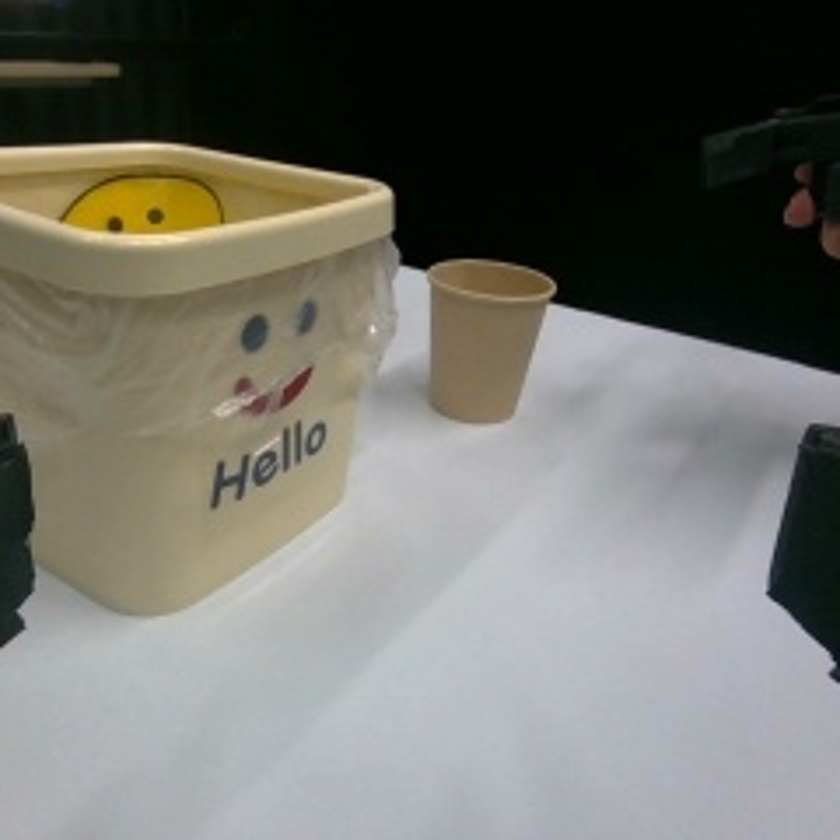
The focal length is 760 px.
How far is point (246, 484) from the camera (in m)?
0.296
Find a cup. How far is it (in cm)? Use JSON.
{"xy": [481, 376], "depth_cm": 43.6}
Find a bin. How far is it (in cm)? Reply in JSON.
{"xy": [145, 299], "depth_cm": 23.3}
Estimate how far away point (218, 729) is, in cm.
24.5
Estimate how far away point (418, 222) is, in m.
0.903
